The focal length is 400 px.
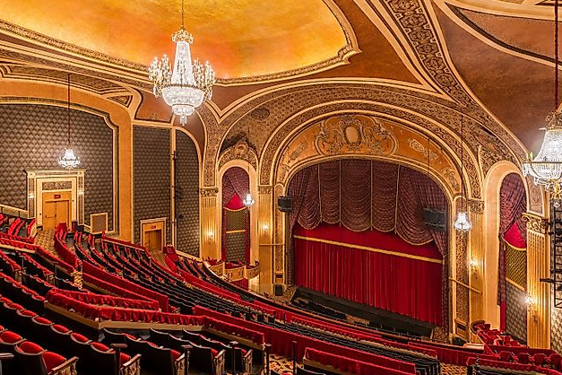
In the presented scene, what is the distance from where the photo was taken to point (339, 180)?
14.8 meters

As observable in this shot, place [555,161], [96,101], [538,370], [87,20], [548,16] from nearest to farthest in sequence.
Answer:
1. [555,161]
2. [548,16]
3. [538,370]
4. [87,20]
5. [96,101]

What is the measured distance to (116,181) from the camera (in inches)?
499

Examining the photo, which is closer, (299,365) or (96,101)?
(299,365)

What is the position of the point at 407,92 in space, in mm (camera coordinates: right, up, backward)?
(2760, 2075, -8729)

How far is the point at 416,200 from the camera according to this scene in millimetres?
13189

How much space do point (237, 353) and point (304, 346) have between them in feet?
4.56

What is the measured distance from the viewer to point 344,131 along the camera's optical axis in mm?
13609

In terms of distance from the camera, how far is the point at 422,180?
42.5ft

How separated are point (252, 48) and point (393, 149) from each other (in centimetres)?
580

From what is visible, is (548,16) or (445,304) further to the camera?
(445,304)

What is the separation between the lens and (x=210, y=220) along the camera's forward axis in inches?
583

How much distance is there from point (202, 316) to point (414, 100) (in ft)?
23.5

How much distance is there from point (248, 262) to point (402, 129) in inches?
303

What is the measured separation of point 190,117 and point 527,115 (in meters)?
9.35

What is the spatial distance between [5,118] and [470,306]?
14.1 meters

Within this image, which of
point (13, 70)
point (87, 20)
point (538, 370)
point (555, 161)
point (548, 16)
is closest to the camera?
point (555, 161)

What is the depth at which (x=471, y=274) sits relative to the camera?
11659 mm

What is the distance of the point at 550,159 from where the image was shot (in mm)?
3679

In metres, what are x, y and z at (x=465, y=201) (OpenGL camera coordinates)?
(5.35, -0.40, -11.71)

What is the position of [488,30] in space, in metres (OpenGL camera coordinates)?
(2.72, 2.05, -5.23)

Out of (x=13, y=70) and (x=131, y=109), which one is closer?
(x=13, y=70)

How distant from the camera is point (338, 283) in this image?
50.3 feet
